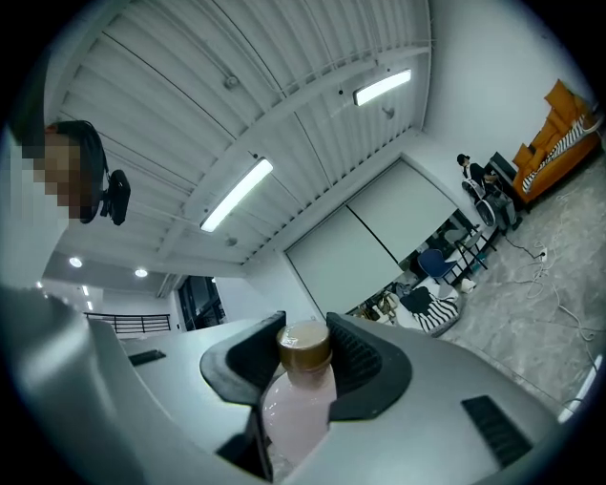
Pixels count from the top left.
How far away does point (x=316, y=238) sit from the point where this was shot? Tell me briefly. The depth of point (x=316, y=238) is 309 centimetres.
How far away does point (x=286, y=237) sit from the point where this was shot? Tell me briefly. The depth of point (x=286, y=237) is 309 centimetres.
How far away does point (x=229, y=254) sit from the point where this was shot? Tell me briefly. The depth of point (x=229, y=254) is 288 centimetres.
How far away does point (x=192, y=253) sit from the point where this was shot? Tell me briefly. The depth of point (x=192, y=253) is 227 centimetres.
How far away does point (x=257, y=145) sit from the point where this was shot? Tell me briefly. The depth of point (x=257, y=145) is 150 centimetres.
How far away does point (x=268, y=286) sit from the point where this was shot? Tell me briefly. The depth of point (x=268, y=286) is 308 centimetres.
